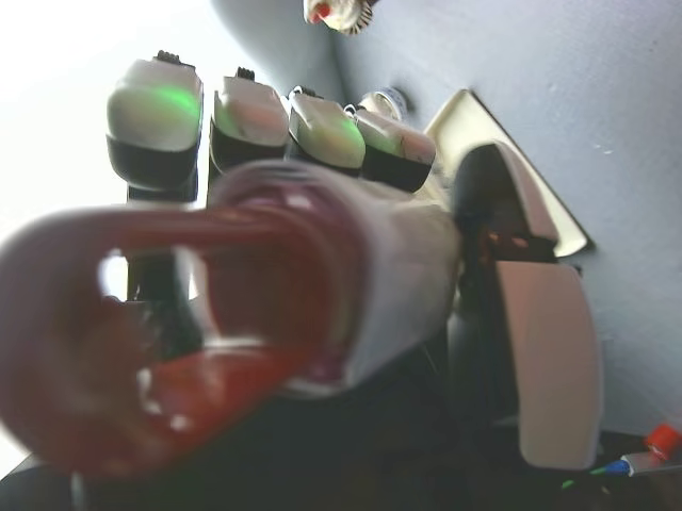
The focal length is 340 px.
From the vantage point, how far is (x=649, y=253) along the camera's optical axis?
0.239m

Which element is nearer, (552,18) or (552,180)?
(552,18)

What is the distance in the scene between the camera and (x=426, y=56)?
284 mm

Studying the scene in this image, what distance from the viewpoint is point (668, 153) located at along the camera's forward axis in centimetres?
18.4

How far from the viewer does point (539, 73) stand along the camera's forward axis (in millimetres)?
214

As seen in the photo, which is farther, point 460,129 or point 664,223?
point 460,129

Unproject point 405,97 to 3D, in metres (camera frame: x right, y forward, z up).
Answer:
(0.065, 0.345, 0.182)

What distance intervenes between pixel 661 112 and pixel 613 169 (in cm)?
5.0

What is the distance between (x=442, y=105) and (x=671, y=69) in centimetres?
17.8

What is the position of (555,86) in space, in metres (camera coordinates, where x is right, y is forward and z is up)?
(0.138, 0.211, 0.121)

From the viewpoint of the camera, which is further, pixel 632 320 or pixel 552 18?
pixel 632 320

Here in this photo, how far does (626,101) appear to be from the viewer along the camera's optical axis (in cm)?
18.3

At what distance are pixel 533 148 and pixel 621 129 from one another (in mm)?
68

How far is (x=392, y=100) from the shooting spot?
34.3 cm

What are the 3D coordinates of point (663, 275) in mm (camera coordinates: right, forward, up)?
(242, 243, -1)

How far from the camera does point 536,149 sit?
25.8 centimetres

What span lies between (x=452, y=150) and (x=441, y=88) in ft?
0.207

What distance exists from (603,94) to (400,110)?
195 mm

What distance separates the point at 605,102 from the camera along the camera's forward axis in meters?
0.192

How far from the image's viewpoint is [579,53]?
186 millimetres

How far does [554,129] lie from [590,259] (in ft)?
0.413
